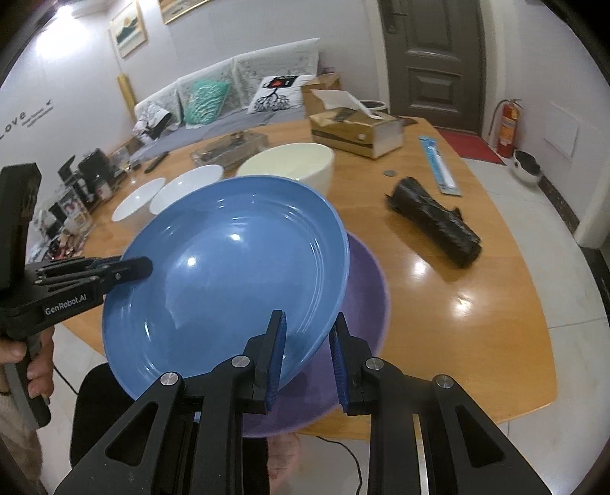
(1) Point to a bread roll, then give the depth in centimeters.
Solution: no bread roll visible
(2) Which sits in front relative to the camera, the spot at pixel [295, 225] or the spot at pixel [450, 118]?
Solution: the spot at pixel [295, 225]
